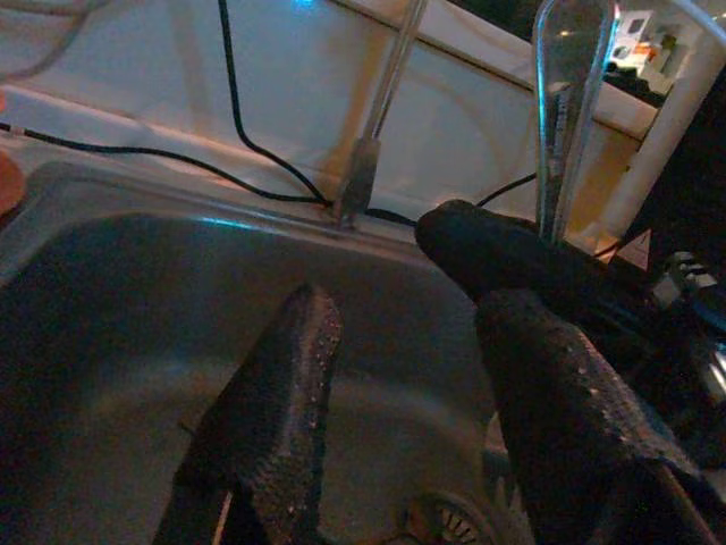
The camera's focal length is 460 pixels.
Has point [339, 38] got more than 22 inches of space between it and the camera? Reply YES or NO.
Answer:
NO
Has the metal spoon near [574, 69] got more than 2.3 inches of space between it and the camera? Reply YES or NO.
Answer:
YES
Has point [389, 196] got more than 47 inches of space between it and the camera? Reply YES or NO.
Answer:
NO
